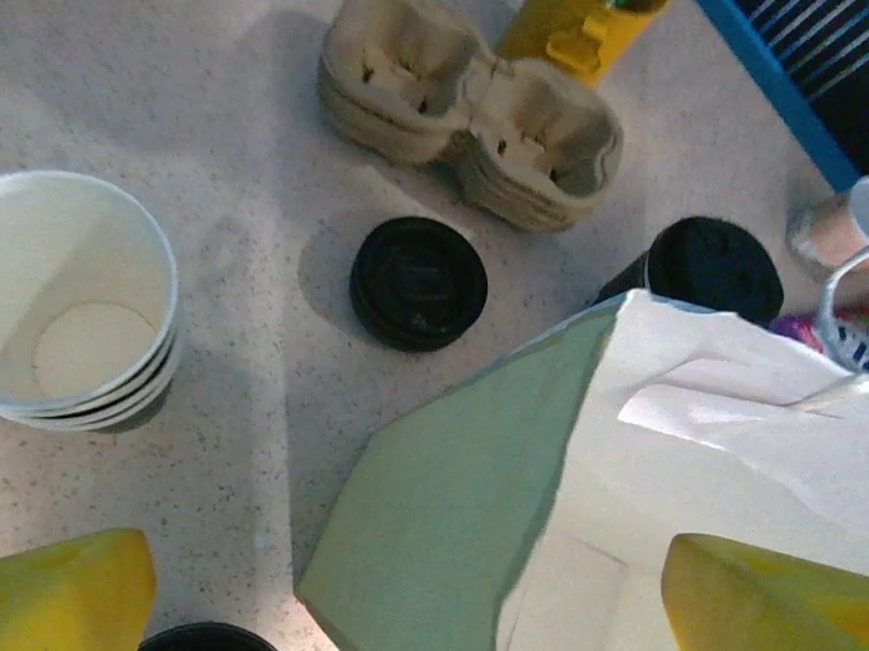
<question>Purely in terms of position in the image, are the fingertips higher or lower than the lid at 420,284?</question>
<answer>lower</answer>
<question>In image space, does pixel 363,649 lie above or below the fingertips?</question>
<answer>below</answer>
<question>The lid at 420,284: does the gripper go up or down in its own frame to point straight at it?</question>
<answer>down</answer>
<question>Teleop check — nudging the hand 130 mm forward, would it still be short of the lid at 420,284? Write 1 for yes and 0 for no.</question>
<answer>1</answer>
